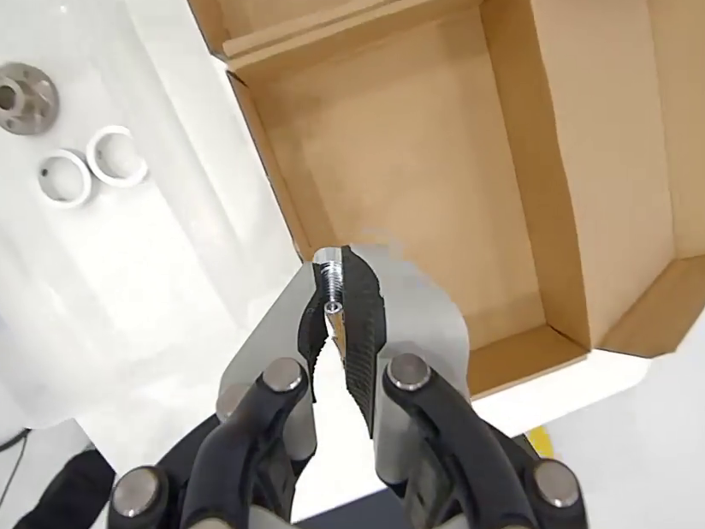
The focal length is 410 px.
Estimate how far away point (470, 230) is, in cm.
38.7
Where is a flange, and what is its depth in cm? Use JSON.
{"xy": [20, 96], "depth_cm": 30.4}
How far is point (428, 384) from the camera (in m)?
0.085
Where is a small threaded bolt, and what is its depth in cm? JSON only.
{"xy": [328, 263], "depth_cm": 12.9}
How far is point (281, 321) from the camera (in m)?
0.106
